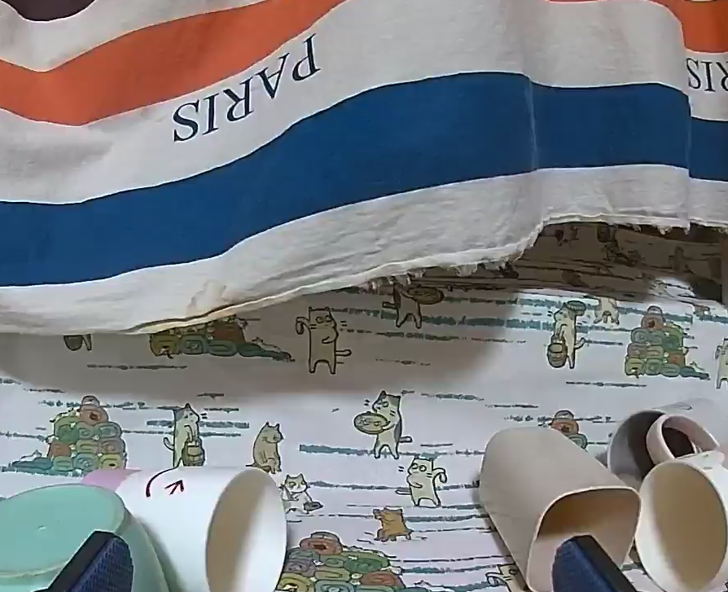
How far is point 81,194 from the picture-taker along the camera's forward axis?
0.320 metres

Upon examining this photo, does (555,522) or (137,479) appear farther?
(555,522)

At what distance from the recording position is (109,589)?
3.44 inches

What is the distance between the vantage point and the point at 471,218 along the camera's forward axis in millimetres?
280

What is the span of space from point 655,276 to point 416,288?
0.314m

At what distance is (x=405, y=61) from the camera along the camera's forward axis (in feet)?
0.889

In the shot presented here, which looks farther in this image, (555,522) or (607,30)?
(607,30)

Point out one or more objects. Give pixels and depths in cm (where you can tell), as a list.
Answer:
- big striped cloth (259,92): 32.1 cm
- white paper cup (218,539)

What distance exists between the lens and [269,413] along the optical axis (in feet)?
1.232

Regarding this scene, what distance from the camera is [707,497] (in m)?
0.209

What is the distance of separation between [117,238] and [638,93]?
389 mm

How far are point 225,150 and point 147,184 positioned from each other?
2.38 inches

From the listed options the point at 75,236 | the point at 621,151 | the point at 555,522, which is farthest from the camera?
the point at 621,151

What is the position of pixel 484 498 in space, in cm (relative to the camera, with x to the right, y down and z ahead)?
(8.5, 13.6, 31.5)

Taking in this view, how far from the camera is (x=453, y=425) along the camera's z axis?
38.8 centimetres

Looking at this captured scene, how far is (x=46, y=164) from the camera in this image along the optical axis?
0.311 meters

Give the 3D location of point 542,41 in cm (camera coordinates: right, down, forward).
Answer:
(13.5, -20.0, 33.2)

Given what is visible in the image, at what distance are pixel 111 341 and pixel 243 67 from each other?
23.3cm
